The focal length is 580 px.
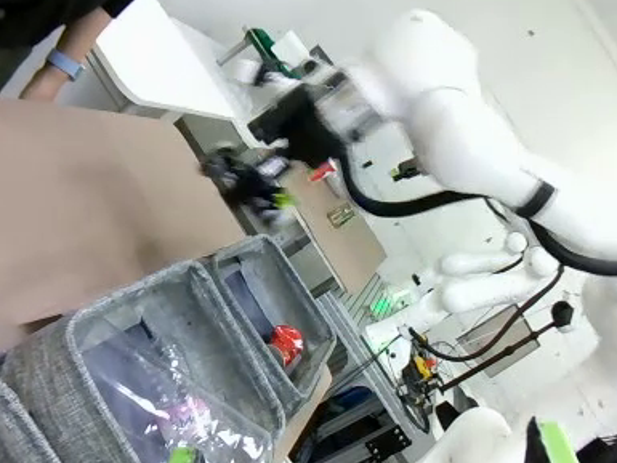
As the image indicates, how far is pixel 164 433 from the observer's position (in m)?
0.56

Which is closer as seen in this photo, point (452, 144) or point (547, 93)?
point (452, 144)

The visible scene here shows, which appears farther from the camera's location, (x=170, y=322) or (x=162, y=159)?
(x=162, y=159)

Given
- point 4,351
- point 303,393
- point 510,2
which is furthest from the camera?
point 510,2

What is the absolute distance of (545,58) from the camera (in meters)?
3.05

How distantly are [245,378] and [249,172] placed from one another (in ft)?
0.78

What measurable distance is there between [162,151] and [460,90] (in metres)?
0.57

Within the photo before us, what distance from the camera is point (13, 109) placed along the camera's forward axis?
656 millimetres

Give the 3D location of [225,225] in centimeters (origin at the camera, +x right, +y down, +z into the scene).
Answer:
(-15.1, -1.3, 105.4)

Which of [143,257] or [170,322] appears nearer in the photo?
[170,322]

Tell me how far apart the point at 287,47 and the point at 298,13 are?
1178mm

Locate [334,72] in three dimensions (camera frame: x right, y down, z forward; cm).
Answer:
(3.0, -17.9, 63.9)

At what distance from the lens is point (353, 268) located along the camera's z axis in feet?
6.95

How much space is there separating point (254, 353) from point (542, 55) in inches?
117.78

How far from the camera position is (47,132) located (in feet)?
2.28

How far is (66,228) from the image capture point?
62.6 centimetres

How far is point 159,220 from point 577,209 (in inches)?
22.49

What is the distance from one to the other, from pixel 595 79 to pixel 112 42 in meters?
2.81

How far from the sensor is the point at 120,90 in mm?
1045

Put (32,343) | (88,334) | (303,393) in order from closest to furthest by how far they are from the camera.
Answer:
(32,343) < (88,334) < (303,393)

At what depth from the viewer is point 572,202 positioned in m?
0.60

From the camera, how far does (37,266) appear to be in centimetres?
54.5

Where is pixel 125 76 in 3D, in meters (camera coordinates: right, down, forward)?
(-0.348, -0.308, 1.065)
